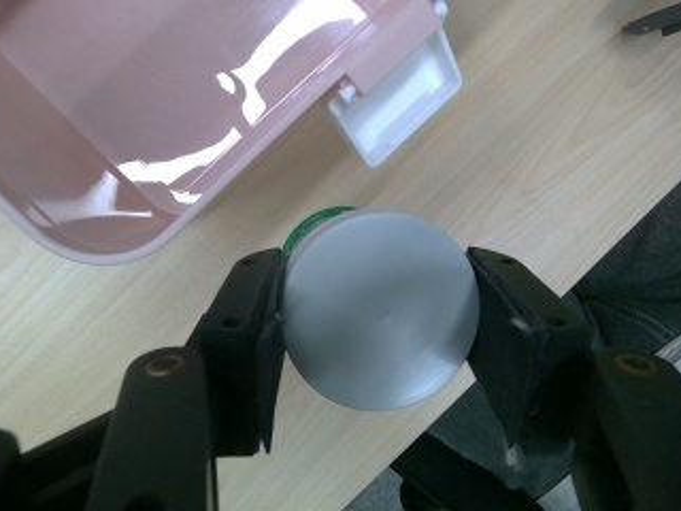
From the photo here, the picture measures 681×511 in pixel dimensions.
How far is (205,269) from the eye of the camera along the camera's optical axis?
255 mm

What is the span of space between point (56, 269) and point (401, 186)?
19.4 centimetres

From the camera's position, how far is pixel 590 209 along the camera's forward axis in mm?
298

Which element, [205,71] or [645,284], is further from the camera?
[645,284]

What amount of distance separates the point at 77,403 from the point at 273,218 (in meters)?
0.150

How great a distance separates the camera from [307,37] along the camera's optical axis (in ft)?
0.803

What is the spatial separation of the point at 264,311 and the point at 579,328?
52mm

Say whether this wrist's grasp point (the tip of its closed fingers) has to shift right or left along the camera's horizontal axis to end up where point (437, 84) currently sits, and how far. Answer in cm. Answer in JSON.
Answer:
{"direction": "right", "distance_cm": 2.6}

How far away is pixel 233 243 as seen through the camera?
256mm

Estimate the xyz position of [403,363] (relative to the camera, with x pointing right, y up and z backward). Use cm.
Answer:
(1.2, -2.1, -9.1)

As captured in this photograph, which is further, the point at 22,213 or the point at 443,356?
the point at 22,213

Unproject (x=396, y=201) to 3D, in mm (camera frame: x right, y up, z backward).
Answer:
(33, 32, -271)

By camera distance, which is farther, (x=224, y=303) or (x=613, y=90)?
(x=613, y=90)

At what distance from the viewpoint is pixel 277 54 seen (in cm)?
24.3

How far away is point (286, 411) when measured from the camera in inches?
10.92

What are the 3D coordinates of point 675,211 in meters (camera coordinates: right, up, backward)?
(0.281, 0.037, -0.390)

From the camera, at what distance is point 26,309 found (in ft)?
0.784

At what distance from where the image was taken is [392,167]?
0.878ft

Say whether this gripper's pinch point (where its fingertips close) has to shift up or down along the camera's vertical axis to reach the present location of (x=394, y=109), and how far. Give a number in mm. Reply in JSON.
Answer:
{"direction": "up", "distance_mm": 57}

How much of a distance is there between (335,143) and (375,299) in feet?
0.602

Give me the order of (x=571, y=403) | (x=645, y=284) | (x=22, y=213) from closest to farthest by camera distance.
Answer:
1. (x=571, y=403)
2. (x=22, y=213)
3. (x=645, y=284)

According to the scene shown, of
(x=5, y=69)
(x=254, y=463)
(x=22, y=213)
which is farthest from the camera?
(x=254, y=463)

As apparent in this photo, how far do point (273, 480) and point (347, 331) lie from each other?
9.18 inches

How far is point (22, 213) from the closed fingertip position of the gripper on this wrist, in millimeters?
92

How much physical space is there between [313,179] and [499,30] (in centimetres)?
13.8

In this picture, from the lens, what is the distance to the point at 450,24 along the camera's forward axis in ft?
0.858

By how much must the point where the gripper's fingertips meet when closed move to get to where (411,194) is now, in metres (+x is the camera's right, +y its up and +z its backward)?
(0.035, 0.043, -0.159)
